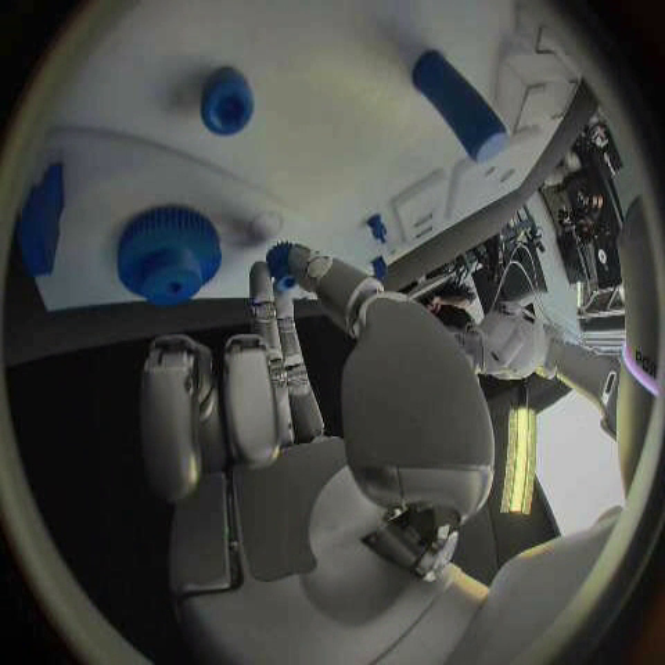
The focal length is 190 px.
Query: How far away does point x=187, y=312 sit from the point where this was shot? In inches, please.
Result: 6.5 inches
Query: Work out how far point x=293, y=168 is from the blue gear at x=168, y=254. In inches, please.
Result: 2.7 inches
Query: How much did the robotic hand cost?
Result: Can't tell from the photo.
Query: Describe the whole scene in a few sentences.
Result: A grey robotic hand pinches a small blue toothed part beside a white surface. Other blue parts, including a larger gear and a cylinder, are on or against that surface. Cables, equipment and other robot parts appear on the right, and the round fisheye view is dark at its edges.
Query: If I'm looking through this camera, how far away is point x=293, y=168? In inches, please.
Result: 3.1 inches
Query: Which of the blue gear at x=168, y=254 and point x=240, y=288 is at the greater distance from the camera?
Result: point x=240, y=288
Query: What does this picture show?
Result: It shows a fisheye view of a grey robotic hand holding a small blue gear near a white surface with other blue parts.
